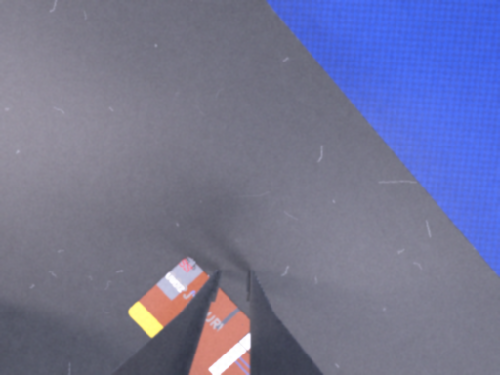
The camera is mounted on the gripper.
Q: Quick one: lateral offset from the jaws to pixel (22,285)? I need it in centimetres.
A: Left by 13.6 centimetres.
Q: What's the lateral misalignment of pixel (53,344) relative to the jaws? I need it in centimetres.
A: Left by 11.8 centimetres.
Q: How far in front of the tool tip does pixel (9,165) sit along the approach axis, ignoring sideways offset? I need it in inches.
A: Roughly 0.2 inches.
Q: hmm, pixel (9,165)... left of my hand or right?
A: Left.
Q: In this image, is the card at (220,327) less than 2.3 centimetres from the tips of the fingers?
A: No.
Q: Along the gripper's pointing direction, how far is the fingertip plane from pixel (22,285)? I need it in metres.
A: Roughly 0.005 metres.
